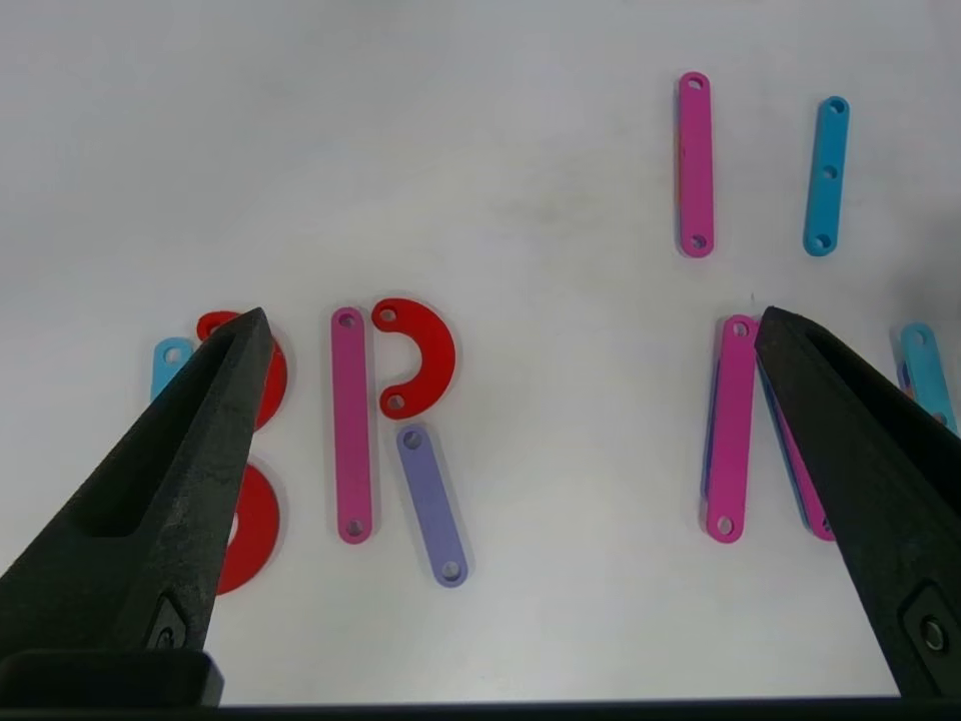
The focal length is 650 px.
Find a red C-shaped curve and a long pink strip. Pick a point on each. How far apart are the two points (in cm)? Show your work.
Red C-shaped curve: pixel (402, 316), depth ~ 37.2 cm
Long pink strip: pixel (349, 374), depth ~ 35.8 cm
Offset in the image plane ~ 4.3 cm
Depth offset = 37.2 - 35.8 = 1.4 cm
Straight-line distance = sqrt(offset in the image plane**2 + depth offset**2) = sqrt(4.3**2 + 1.4**2) = 4.5 cm
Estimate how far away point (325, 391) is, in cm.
36.0
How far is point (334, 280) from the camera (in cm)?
37.8
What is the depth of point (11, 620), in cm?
6.5
